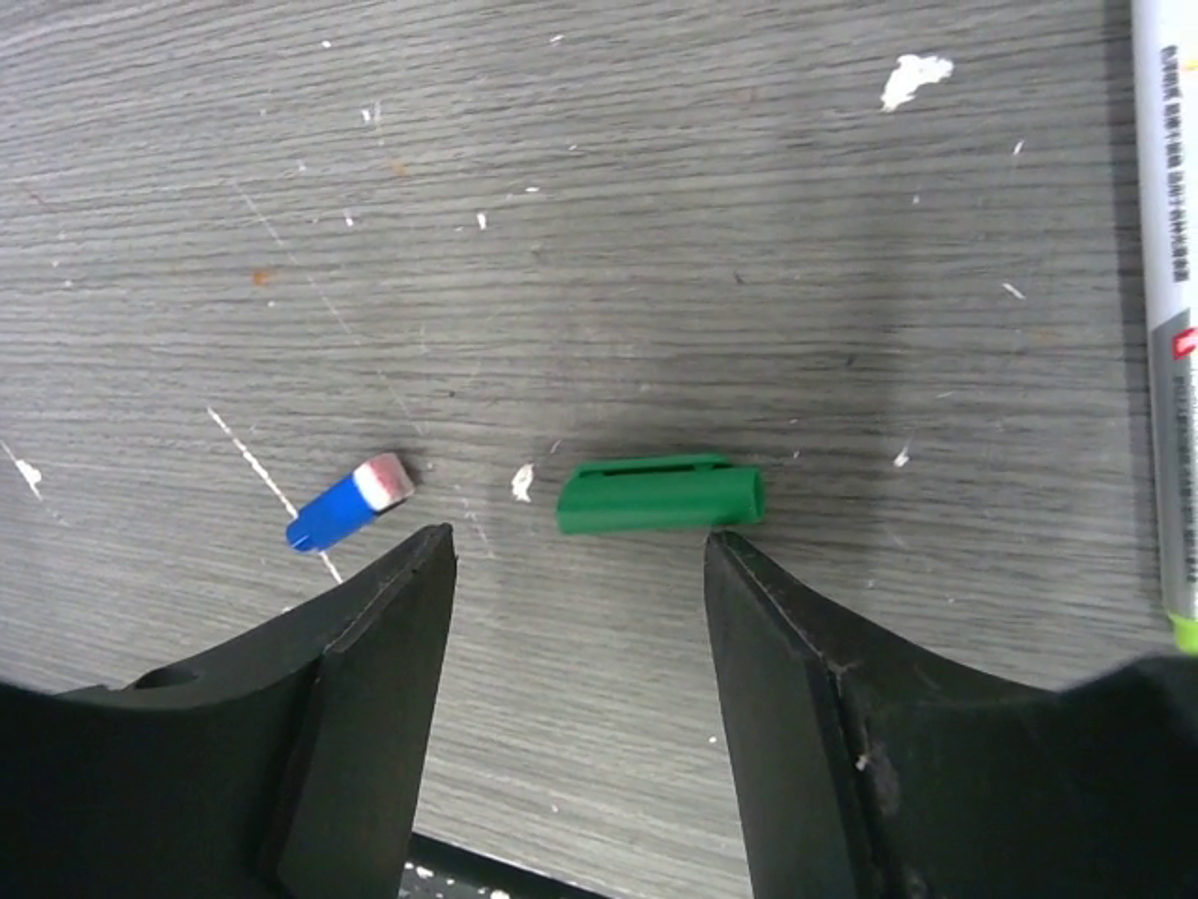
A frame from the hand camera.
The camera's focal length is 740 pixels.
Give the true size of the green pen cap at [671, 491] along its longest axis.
Roughly 4.1 centimeters at its longest.

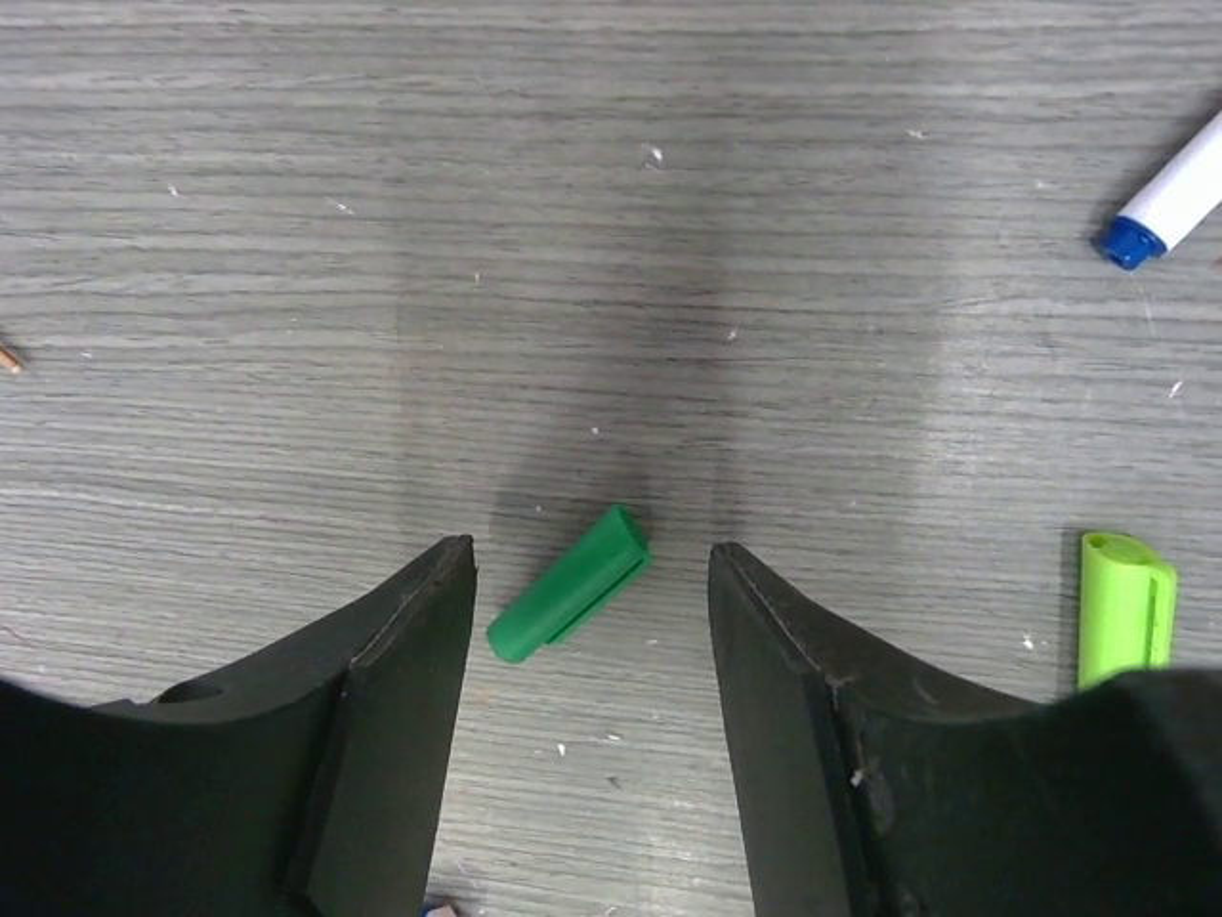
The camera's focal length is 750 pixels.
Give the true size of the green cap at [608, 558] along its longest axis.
Roughly 4.1 centimeters at its longest.

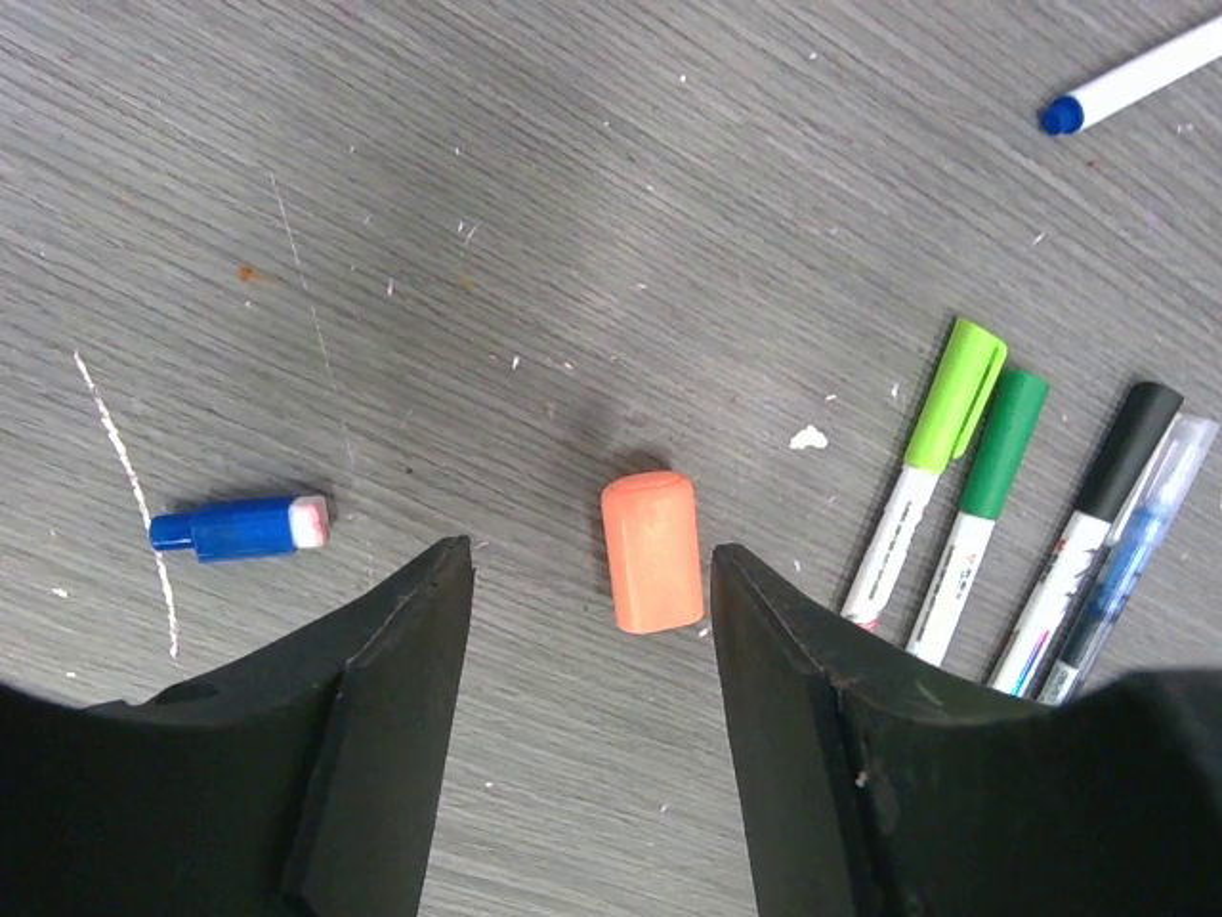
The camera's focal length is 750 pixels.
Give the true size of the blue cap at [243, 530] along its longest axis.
Roughly 4.1 centimeters at its longest.

